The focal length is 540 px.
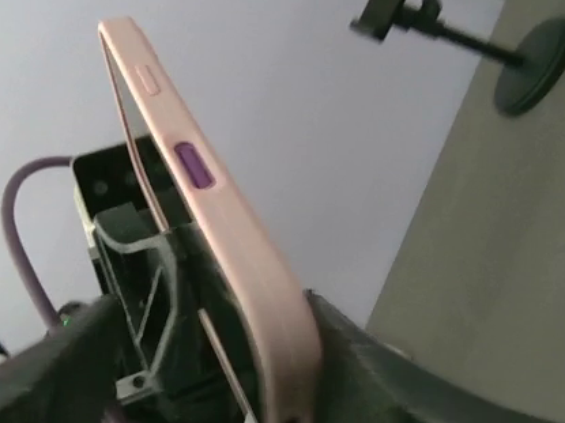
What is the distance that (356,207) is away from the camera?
0.817m

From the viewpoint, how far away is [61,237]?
739 mm

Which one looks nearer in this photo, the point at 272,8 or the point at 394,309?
the point at 394,309

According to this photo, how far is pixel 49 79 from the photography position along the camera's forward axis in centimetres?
75.7

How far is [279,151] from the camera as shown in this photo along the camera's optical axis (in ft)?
2.642

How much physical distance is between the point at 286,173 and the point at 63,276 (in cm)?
36.0

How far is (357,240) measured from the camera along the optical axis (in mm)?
815

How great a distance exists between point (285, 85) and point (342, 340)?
0.736m

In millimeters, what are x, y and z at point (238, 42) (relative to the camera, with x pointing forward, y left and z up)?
(804, 66, 252)

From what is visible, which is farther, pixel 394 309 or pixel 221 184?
pixel 394 309

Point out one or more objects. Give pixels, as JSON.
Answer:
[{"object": "phone", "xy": [215, 259]}]

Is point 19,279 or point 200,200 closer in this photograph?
point 200,200

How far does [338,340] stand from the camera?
10.9 cm

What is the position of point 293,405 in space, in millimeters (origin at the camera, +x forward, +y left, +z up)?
(117, -2, -43)

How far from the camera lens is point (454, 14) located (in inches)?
33.75

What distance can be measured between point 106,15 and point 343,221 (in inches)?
18.37

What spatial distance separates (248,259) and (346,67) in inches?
29.54

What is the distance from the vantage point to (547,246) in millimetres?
464
